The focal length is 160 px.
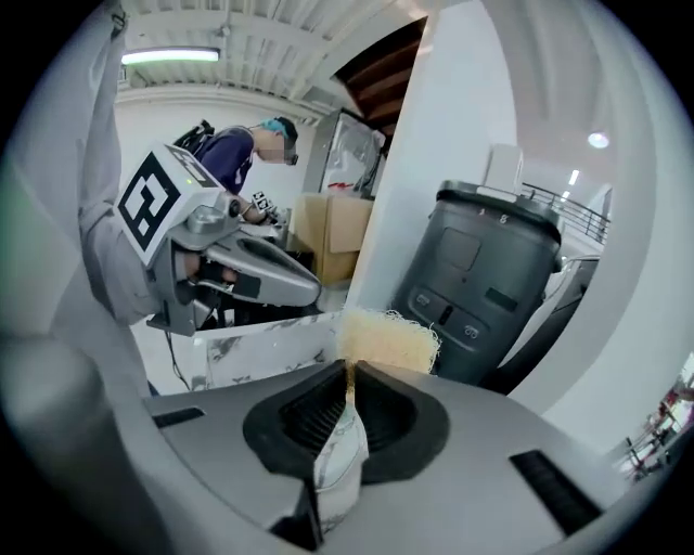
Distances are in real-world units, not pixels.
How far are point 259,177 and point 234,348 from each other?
1.888 metres

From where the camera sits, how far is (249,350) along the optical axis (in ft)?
1.164

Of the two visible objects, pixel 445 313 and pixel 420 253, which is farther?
pixel 420 253

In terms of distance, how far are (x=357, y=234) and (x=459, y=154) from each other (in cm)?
95.2

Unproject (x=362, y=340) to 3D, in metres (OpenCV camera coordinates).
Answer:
(0.008, 0.042, 0.109)

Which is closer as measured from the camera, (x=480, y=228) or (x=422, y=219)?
(x=480, y=228)

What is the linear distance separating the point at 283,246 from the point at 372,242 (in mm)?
472

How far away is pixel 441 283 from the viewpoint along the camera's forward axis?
61.3 cm

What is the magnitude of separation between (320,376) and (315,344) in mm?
440

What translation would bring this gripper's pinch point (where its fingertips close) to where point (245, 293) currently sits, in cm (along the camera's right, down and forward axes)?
(-7.5, -4.3, 0.8)

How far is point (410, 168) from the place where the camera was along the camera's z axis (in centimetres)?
69.2

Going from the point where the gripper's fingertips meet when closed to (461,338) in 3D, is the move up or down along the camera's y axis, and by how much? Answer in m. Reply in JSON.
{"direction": "down", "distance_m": 0.178}

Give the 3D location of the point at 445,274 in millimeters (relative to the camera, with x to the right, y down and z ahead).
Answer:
(378, -21, 602)

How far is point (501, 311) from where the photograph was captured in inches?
17.64

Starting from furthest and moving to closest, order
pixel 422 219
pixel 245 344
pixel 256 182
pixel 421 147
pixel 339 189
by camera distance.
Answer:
pixel 256 182 → pixel 339 189 → pixel 422 219 → pixel 421 147 → pixel 245 344

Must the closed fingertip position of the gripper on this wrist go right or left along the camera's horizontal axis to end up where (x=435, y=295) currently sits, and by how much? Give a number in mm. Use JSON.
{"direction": "right", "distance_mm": 359}

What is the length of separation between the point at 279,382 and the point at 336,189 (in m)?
1.302

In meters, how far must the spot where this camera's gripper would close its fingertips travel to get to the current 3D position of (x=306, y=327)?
0.354

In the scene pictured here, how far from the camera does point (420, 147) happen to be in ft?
2.158

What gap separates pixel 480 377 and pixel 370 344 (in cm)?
76.9

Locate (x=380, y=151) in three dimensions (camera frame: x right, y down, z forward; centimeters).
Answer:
(32.3, -142.5, 151.7)

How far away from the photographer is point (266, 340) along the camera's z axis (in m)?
0.373

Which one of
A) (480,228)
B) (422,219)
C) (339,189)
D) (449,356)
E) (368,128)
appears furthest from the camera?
(368,128)

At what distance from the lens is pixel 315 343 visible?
0.486 m

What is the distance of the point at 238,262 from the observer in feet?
0.341

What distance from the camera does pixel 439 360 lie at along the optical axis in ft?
2.017

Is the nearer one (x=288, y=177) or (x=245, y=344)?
(x=245, y=344)
